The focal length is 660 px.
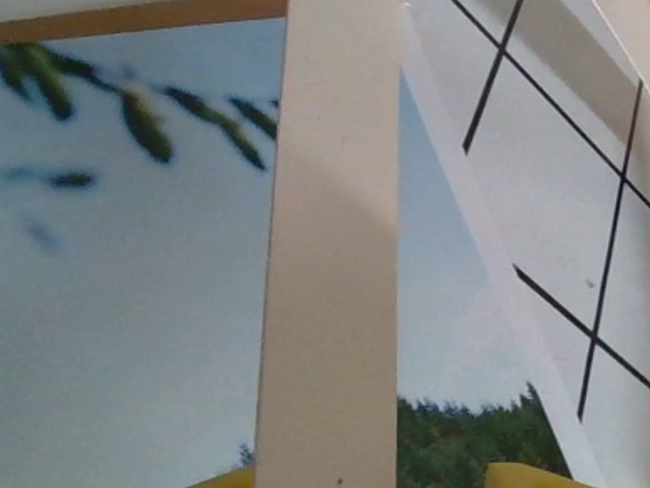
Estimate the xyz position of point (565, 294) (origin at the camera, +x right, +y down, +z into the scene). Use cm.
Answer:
(10.7, 2.2, 28.7)

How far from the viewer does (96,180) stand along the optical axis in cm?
18.5

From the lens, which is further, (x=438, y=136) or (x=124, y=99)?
(x=438, y=136)

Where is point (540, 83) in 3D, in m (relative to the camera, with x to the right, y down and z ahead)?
(0.106, -0.079, 0.319)

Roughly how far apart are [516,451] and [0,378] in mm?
175

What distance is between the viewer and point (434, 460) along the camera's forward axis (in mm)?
221

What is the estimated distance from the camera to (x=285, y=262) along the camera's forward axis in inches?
2.73

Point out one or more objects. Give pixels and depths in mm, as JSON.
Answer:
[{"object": "mat", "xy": [335, 181], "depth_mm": 74}, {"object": "table", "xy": [553, 181], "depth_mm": 304}]

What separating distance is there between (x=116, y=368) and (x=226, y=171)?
0.068 m

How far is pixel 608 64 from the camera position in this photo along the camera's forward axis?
0.363 metres

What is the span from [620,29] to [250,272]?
0.987 feet

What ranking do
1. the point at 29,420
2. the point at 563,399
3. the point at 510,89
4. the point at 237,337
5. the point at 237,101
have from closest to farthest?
the point at 29,420 → the point at 237,337 → the point at 237,101 → the point at 563,399 → the point at 510,89

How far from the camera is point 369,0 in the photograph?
8.3 centimetres

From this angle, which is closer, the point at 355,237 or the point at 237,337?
the point at 355,237

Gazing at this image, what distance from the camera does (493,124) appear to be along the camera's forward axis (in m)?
0.289

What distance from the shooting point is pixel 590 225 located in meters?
0.311

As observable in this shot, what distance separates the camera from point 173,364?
183 millimetres

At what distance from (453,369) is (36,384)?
137 mm
